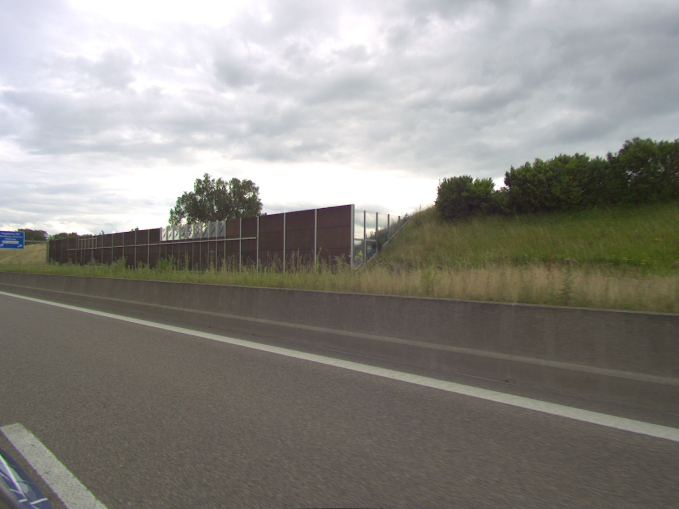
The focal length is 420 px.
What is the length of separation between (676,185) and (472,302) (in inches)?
1418

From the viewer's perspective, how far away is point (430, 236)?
4265 cm

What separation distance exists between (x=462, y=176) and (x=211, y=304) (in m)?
39.3

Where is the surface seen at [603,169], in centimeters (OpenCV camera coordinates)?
(2238, -697, 3578)

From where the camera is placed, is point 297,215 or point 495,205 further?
point 297,215

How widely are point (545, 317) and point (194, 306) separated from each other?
7646 millimetres

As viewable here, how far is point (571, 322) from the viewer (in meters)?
4.71

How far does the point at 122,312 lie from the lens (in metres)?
12.1

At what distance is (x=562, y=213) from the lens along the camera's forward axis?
3741 cm

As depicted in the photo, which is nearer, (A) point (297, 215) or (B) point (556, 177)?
(B) point (556, 177)

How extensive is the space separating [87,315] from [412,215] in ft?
140

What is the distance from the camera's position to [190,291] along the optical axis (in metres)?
10.1

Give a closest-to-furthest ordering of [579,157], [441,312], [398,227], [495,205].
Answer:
[441,312] < [579,157] < [495,205] < [398,227]

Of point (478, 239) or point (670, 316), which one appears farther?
point (478, 239)

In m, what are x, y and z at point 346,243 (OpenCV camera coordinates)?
(0.62, -0.99, 40.08)

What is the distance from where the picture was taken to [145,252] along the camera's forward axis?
70.0 m

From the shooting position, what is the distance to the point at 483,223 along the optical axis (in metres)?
41.6

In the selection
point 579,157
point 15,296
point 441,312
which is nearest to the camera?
point 441,312

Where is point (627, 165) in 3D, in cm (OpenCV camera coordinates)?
(2259, -679, 3317)

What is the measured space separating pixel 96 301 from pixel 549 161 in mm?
38421

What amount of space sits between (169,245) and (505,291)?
64.7 m

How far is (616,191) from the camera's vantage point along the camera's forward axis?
3418 cm

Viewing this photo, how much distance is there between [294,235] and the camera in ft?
148
